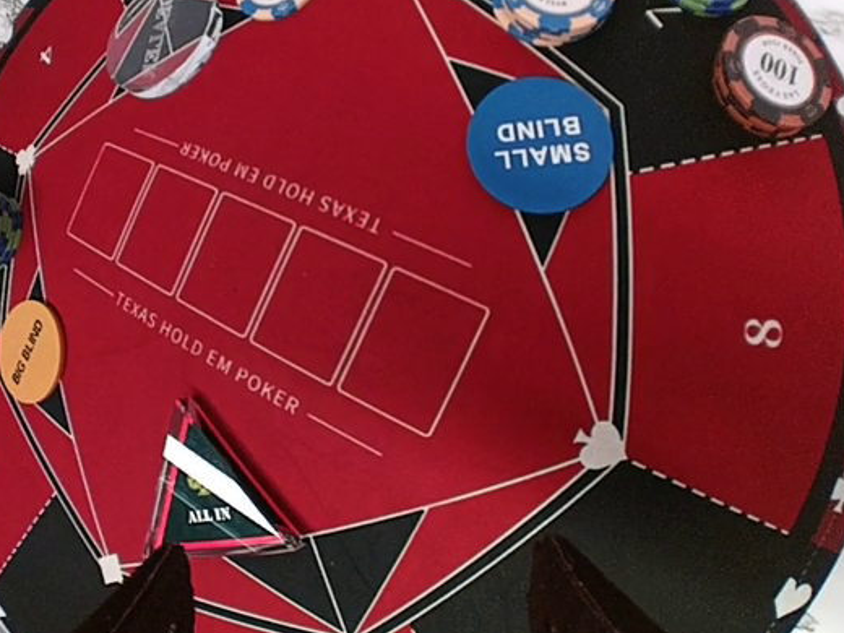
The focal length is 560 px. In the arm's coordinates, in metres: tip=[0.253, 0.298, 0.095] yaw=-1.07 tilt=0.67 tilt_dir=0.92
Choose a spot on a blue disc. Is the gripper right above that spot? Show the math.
Blue disc: pixel (541, 143)
Going straight down, the gripper lands at: (440, 485)
Offset right in the image ≈ 0.038 m
Offset up in the image ≈ 0.108 m
Image right, in the arm's axes = (cos(yaw), sin(yaw)) = (cos(-1.07), sin(-1.07)) = (0.480, -0.877)
Image up, in the arm's axes = (-sin(yaw), cos(yaw)) = (0.877, 0.480)
Move = offset right × image right + offset up × image up = 0.038 × (0.480, -0.877) + 0.108 × (0.877, 0.480) = (0.113, 0.019) m
Goal = tip + move = (0.253, 0.298) + (0.113, 0.019) = (0.366, 0.317) m
Length of the move = √(0.113² + 0.019²) = 0.115 m
Lined up (within 0.02 m)? 0.115 ≥ 0.02, so no
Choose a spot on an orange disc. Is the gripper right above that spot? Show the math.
Orange disc: pixel (33, 333)
Going straight down, the gripper lands at: (440, 485)
Offset right in the image ≈ -0.185 m
Offset up in the image ≈ 0.053 m
Image right, in the arm's axes = (cos(yaw), sin(yaw)) = (cos(-1.07), sin(-1.07)) = (0.480, -0.877)
Image up, in the arm's axes = (-sin(yaw), cos(yaw)) = (0.877, 0.480)
Move = offset right × image right + offset up × image up = -0.185 × (0.480, -0.877) + 0.053 × (0.877, 0.480) = (-0.042, 0.188) m
Goal = tip + move = (0.253, 0.298) + (-0.042, 0.188) = (0.211, 0.486) m
Length of the move = √((-0.042)² + 0.188²) = 0.193 m
Lined up (within 0.02 m)? 0.193 ≥ 0.02, so no
